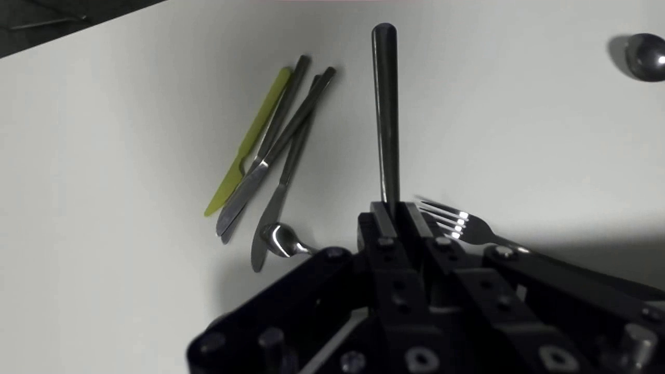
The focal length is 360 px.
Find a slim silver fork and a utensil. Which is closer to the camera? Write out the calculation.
Slim silver fork: at (463, 225), depth ≈ 31.8 cm
Utensil: at (252, 179), depth ≈ 37.2 cm
Comparison: 31.8 < 37.2
Closer: slim silver fork
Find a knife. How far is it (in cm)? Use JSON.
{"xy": [273, 209], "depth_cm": 36.9}
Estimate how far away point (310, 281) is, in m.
0.11
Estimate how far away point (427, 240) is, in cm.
13.0
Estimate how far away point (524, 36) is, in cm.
30.4
